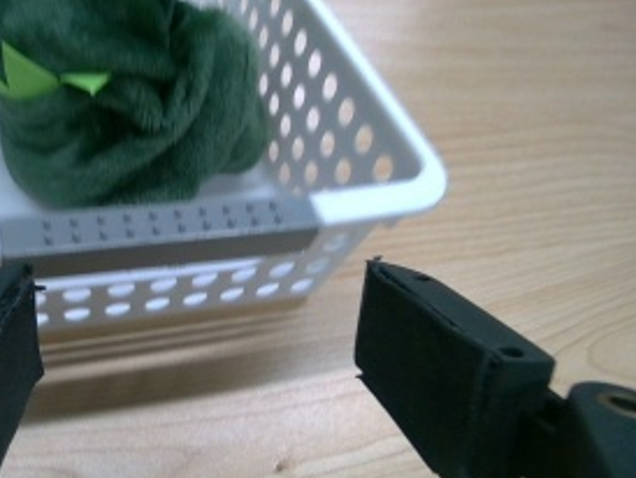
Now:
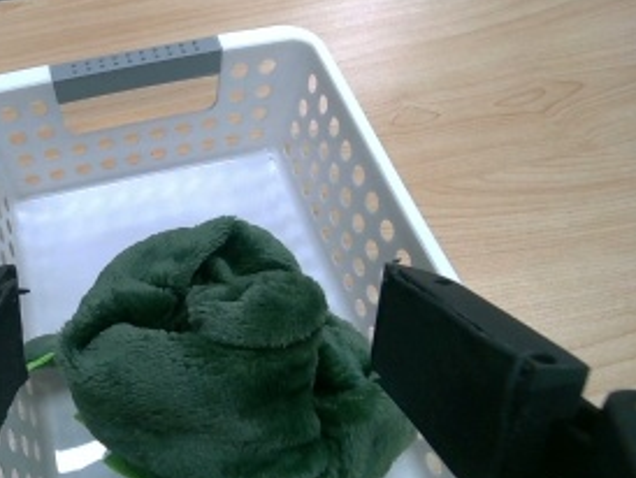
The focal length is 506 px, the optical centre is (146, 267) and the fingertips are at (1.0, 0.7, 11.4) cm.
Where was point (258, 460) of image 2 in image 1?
[105, 25]
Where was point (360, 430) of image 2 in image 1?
[204, 37]
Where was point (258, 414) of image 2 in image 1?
out of view
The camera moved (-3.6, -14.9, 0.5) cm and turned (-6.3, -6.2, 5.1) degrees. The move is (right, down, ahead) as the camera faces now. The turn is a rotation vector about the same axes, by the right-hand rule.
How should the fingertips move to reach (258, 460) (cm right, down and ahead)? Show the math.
In image 1: (105, 25)
Lens distortion: small
Without the rotation = (105, 25) rotated by (6.3, 6.2, -5.1) degrees = (134, -43)
Parallax in y = -43 - 460 = -503 px
Pixels from centre = -43 - 267 = -310 px
Depth = (focal length * move down - pixels from centre * move ahead) / parallax = (506 * (-14.9) - (-310) * 0.5) / (-503) = (-7539.4 - (-155)) / (-503) = -7384.4 / (-503) = 14.7 cm
Right of the camera = (x - centre x) * depth / focal length = (258 - 146) * 14.7 / 506 = 3.3 cm
Down from the camera = (y - centre y) * depth / focal length = (460 - 267) * 14.7 / 506 = 5.6 cm
Offset = (right, down, depth) - fingertips = (3.3, 5.6, 14.7) - (1.0, 0.7, 11.4) = (2.3, 4.9, 3.3) cm
Would the fingertips close on that exact spot? no
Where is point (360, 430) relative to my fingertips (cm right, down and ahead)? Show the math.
In image 1: (204, 37)
Lens distortion: small
Without the rotation = (204, 37) rotated by (6.3, 6.2, -5.1) degrees = (241, -46)
Parallax in y = -46 - 430 = -476 px
Pixels from centre = -46 - 267 = -313 px
Depth = (focal length * move down - pixels from centre * move ahead) / parallax = (506 * (-14.9) - (-313) * 0.5) / (-476) = (-7539.4 - (-156.5)) / (-476) = -7382.9 / (-476) = 15.5 cm
Right of the camera = (x - centre x) * depth / focal length = (360 - 146) * 15.5 / 506 = 6.6 cm
Down from the camera = (y - centre y) * depth / focal length = (430 - 267) * 15.5 / 506 = 5.0 cm
Offset = (right, down, depth) - fingertips = (6.6, 5.0, 15.5) - (1.0, 0.7, 11.4) = (5.6, 4.3, 4.1) cm
Would the fingertips close on that exact spot? no
